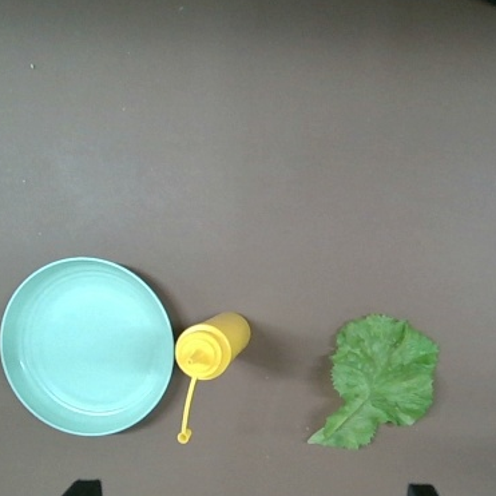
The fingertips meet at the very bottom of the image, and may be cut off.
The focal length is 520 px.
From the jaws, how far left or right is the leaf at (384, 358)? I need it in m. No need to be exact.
Right: 0.11 m
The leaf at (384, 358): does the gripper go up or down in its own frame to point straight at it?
Down
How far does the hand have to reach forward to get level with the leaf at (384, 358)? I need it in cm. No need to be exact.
About 39 cm
